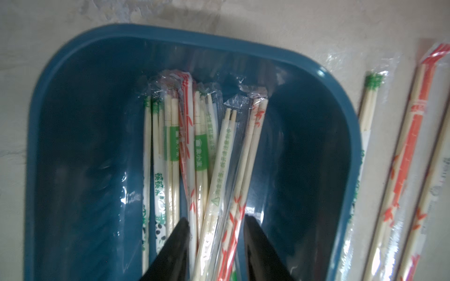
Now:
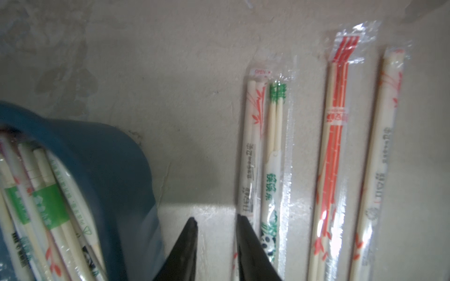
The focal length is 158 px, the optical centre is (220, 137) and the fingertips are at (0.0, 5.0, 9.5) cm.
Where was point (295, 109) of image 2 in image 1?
[385, 98]
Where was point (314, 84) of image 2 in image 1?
[403, 80]
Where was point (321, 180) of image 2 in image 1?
[399, 159]
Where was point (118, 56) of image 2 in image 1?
[245, 33]
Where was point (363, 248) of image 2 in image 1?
[424, 219]
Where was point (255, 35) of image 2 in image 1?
[362, 33]
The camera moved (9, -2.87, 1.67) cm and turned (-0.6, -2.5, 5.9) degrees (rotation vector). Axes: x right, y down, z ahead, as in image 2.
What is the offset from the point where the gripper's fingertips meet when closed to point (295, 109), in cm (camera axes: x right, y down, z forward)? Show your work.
Match in image 1: (385, 98)
Lens distortion: small
Without the rotation = (385, 98) rotated by (0.6, 2.5, -5.9) degrees = (395, 76)
Shift in x = 395 - 295 = 100 px
Pixels from centre = 395 - 220 = 175 px
Depth = (focal length * move right - pixels from centre * move ahead) / shift = (158 * 9 - 175 * 1.67) / 100 = (1422 - 292.25) / 100 = 1129.75 / 100 = 11.3 cm
Right of the camera = (x - centre x) * depth / focal length = (295 - 220) * 11.3 / 158 = 5.4 cm
Down from the camera = (y - centre y) * depth / focal length = (109 - 137) * 11.3 / 158 = -2.0 cm
Offset = (right, down, depth) - fingertips = (5.4, -2.0, 11.3) - (0.0, 5.0, 9.5) = (5.4, -7.0, 1.8) cm
Between the fingers? no
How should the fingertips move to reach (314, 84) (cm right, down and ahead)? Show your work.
Match in image 1: (403, 80)
Lens distortion: small
Without the rotation = (403, 80) rotated by (0.6, 2.5, -5.9) degrees = (413, 55)
Shift in x = 413 - 314 = 99 px
Pixels from centre = 413 - 220 = 193 px
Depth = (focal length * move right - pixels from centre * move ahead) / shift = (158 * 9 - 193 * 1.67) / 99 = (1422 - 322.31) / 99 = 1099.69 / 99 = 11.1 cm
Right of the camera ~ 6.7 cm
Down from the camera ~ -3.5 cm
Offset = (right, down, depth) - fingertips = (6.7, -3.5, 11.1) - (0.0, 5.0, 9.5) = (6.7, -8.5, 1.6) cm
Between the fingers? no
